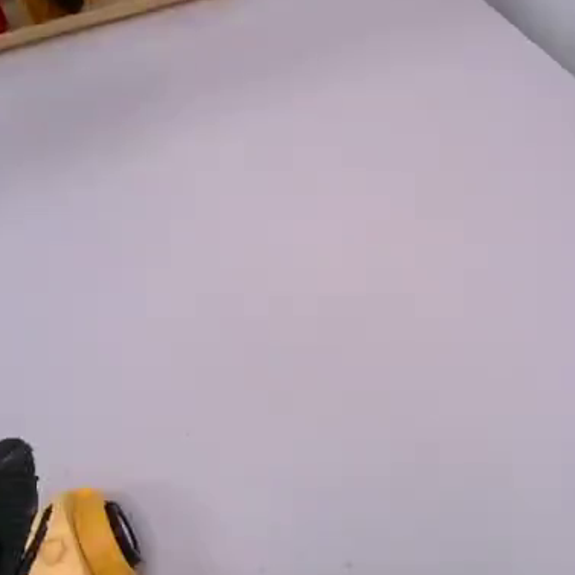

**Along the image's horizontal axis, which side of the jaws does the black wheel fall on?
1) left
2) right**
1

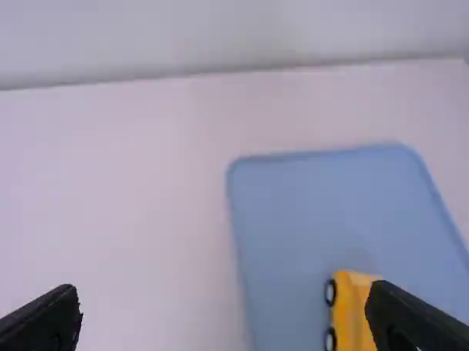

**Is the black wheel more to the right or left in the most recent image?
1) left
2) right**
2

